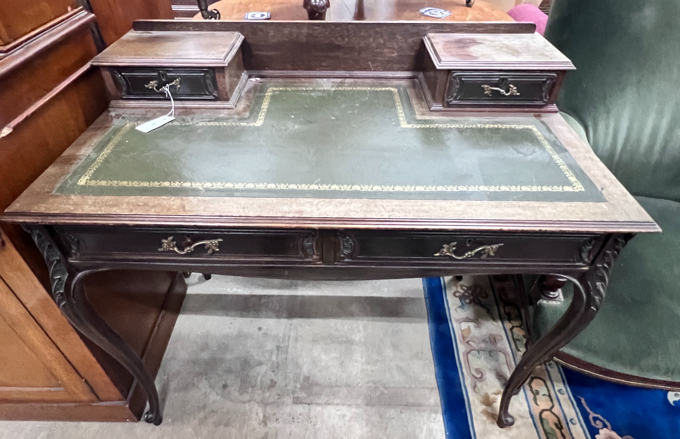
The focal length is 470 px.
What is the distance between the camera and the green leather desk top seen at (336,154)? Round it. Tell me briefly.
Looks like 0.87 m.
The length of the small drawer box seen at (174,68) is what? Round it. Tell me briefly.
Approximately 0.32 m.
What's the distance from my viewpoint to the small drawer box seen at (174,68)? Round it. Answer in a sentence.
It's about 0.98 m away.
